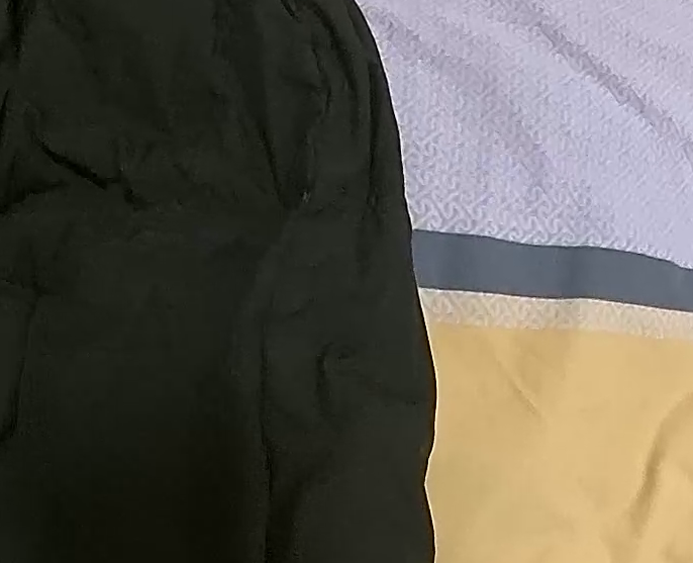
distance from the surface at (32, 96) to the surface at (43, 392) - 10.6 centimeters
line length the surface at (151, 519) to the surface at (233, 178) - 11.0 centimeters
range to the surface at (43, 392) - 18.1 centimeters
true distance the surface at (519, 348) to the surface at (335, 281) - 8.6 centimeters
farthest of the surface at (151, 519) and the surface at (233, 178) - the surface at (233, 178)
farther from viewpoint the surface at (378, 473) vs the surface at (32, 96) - the surface at (32, 96)
